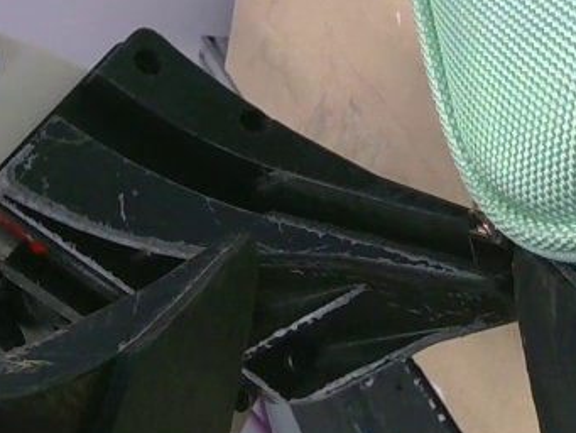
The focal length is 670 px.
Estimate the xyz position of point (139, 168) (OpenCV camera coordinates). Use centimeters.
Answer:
(-3.4, -1.2, 16.2)

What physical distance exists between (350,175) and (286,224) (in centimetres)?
2.1

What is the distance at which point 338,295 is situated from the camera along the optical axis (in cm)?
15.3

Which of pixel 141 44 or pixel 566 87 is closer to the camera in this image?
pixel 566 87

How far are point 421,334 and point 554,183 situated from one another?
0.214 ft

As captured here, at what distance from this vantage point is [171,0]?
24.76 inches

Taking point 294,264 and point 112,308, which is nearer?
point 112,308

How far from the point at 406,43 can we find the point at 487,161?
22.1cm

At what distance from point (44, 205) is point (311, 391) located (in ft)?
0.275

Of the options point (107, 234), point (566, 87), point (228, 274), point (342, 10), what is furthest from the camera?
point (342, 10)

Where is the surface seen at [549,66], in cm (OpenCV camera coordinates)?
(4.1, -2.3, 9.8)

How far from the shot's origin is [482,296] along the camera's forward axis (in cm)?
14.2

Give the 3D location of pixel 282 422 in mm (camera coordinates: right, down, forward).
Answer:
(-2, 143, 480)

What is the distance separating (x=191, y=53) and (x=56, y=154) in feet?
1.722

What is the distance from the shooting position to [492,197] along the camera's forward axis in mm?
118

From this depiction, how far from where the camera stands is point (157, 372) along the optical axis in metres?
0.093

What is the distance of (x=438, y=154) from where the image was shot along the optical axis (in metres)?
0.299

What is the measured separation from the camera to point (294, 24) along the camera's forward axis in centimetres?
45.7

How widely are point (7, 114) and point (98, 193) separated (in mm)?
38

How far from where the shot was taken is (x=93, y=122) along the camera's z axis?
0.571 ft

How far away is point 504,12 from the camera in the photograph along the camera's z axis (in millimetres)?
109

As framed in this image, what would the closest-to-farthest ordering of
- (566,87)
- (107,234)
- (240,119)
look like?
(566,87) < (107,234) < (240,119)
